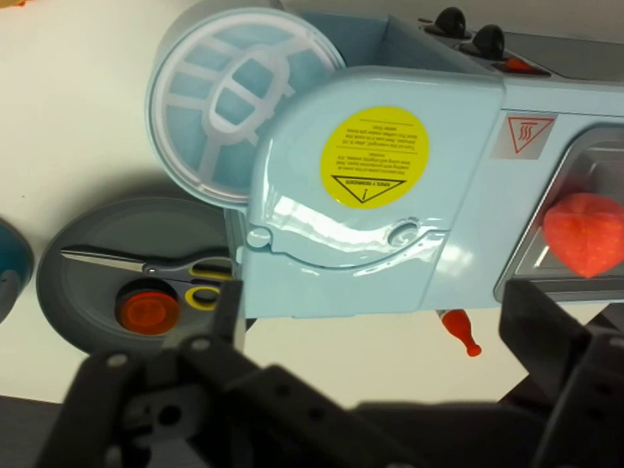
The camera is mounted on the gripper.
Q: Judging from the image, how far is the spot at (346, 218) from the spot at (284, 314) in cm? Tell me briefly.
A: The distance is about 8.8 cm.
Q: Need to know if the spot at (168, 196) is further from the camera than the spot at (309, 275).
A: yes
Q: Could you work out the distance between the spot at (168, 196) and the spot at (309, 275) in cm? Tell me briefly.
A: I'd say 21.9 cm.
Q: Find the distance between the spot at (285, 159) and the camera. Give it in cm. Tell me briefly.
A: Estimated at 26.8 cm.
